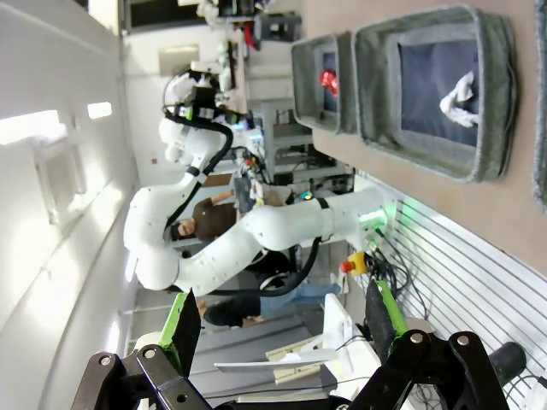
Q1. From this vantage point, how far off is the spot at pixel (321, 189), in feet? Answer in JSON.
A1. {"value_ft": 9}

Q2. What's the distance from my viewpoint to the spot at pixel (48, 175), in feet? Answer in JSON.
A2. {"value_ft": 7}

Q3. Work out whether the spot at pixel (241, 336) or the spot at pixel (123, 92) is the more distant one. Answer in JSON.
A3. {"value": "spot at pixel (123, 92)"}

